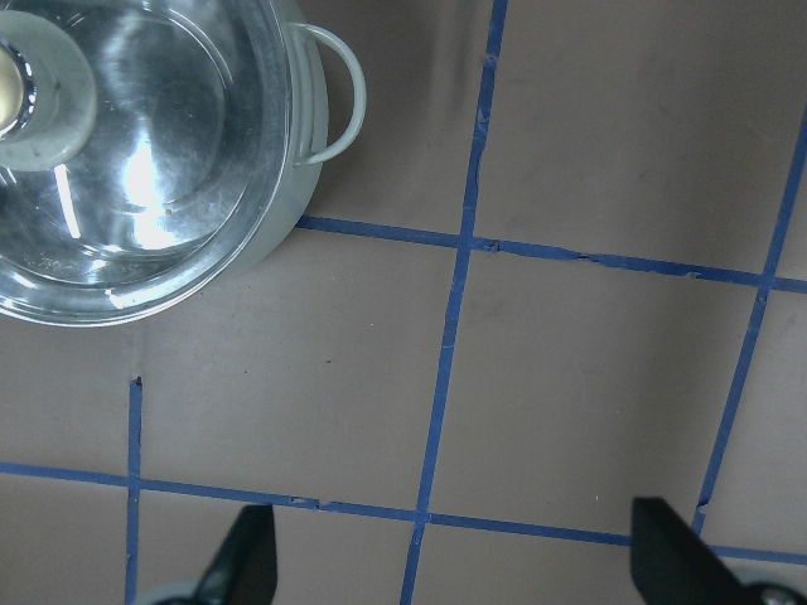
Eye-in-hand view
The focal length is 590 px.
Q: Is the lid at [144, 107] to the gripper's left or to its right?
A: Easy: left.
Q: How far to go forward till I'm level with the lid at [144, 107], in millimetres?
A: Around 218 mm to go.
Q: In the gripper's frame of reference, is the lid at [144, 107] up or down from the jaws' axis, and how much, in millimetres?
A: Looks like 155 mm up.
